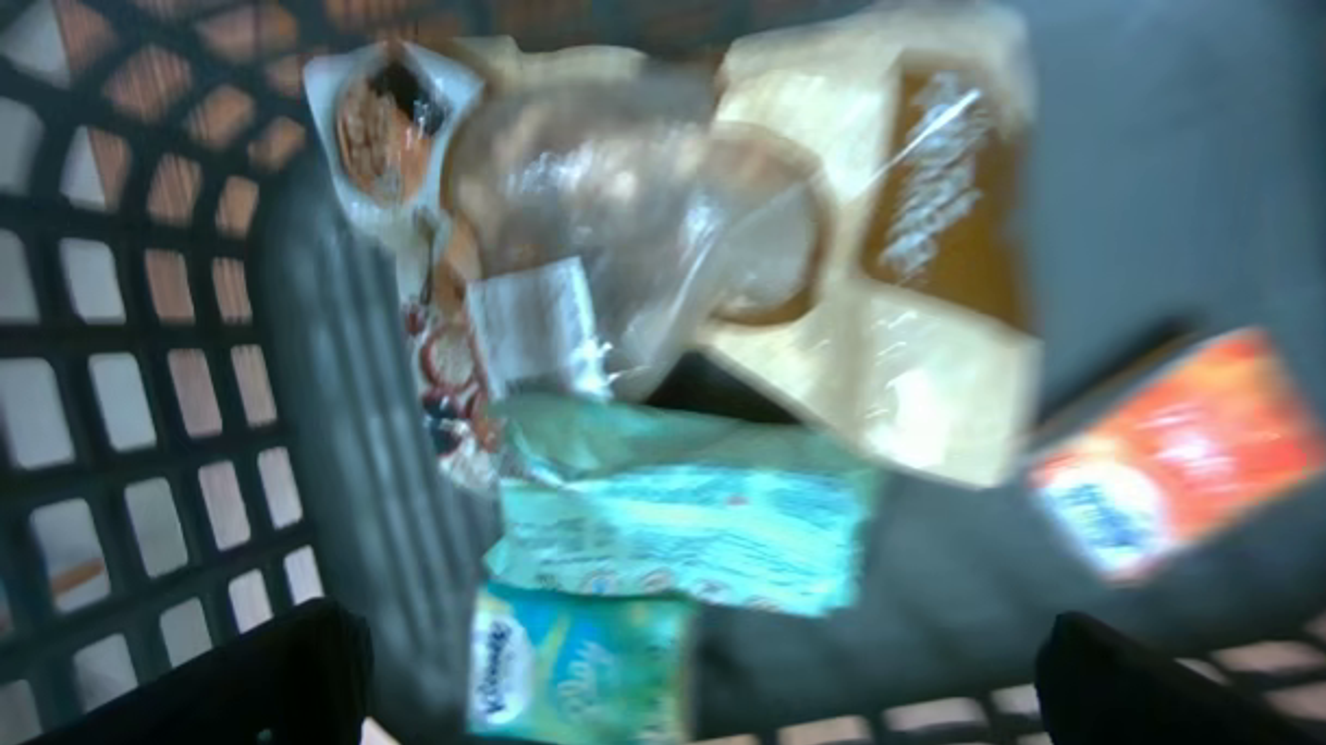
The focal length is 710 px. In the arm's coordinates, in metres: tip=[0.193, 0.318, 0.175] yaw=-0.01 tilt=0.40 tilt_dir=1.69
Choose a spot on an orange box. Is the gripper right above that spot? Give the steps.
Orange box: at (1187, 445)
Where the gripper would land: (718, 477)
Offset right in the picture ≈ 0.149 m
Offset up in the picture ≈ 0.011 m
Picture right, in the arm's axes = (cos(yaw), sin(yaw)) = (cos(-0.01), sin(-0.01)) = (1.000, -0.010)
Picture up, in the arm's axes = (-sin(yaw), cos(yaw)) = (0.010, 1.000)
Move = offset right × picture right + offset up × picture up = 0.149 × (1.000, -0.010) + 0.011 × (0.010, 1.000) = (0.149, 0.010) m
Goal = tip + move = (0.193, 0.318) + (0.149, 0.010) = (0.342, 0.328) m
Distance to move = √(0.149² + 0.010²) = 0.149 m
Lined up (within 0.02 m)? 0.149 ≥ 0.02, so no
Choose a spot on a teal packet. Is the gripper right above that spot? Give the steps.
Teal packet: at (678, 513)
Where the gripper would land: (718, 477)
Offset right in the picture ≈ -0.013 m
Offset up in the picture ≈ -0.013 m
Picture right, in the arm's axes = (cos(yaw), sin(yaw)) = (cos(-0.01), sin(-0.01)) = (1.000, -0.010)
Picture up, in the arm's axes = (-sin(yaw), cos(yaw)) = (0.010, 1.000)
Move = offset right × picture right + offset up × picture up = -0.013 × (1.000, -0.010) + (-0.013) × (0.010, 1.000) = (-0.013, -0.013) m
Goal = tip + move = (0.193, 0.318) + (-0.013, -0.013) = (0.180, 0.305) m
Distance to move = √((-0.013)² + (-0.013)²) = 0.018 m
Lined up (within 0.02 m)? 0.018 < 0.02, so yes
